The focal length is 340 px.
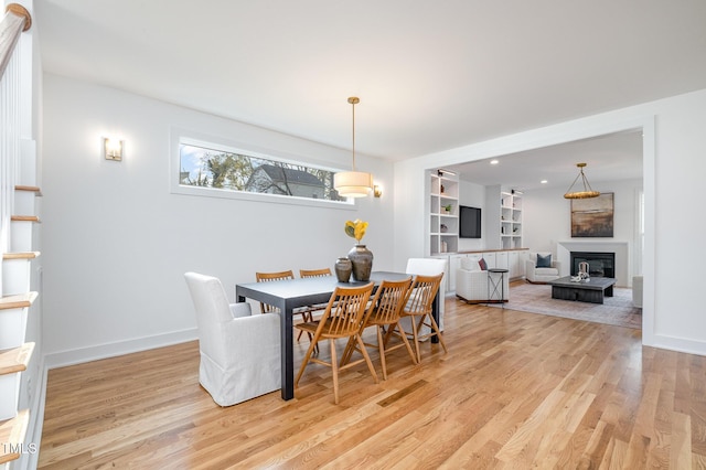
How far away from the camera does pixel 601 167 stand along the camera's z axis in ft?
23.1

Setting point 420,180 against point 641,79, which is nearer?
point 641,79

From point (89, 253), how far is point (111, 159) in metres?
0.96

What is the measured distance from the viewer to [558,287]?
21.4ft

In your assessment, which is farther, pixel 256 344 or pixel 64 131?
pixel 64 131

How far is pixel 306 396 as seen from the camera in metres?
2.55

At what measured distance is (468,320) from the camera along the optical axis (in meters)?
4.88

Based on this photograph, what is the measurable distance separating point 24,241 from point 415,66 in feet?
9.60

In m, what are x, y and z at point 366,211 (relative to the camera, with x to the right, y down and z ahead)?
(0.24, -0.42, 6.07)

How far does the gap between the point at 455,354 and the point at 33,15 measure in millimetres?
4314

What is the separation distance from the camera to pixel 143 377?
113 inches

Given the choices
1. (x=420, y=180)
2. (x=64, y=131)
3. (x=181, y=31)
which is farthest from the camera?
(x=420, y=180)

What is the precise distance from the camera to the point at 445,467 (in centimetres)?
177

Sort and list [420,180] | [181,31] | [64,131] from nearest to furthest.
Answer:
[181,31], [64,131], [420,180]

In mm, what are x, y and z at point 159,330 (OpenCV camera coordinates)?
(-2110, 1040, 3727)

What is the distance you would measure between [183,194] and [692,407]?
4876 mm

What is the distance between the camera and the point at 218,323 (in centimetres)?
238

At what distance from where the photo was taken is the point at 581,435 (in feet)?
6.70

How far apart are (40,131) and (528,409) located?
4308 millimetres

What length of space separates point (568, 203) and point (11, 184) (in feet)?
35.9

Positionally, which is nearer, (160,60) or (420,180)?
(160,60)

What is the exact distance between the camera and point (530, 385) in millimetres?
2727

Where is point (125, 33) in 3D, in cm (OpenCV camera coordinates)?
(-172, -152, 258)
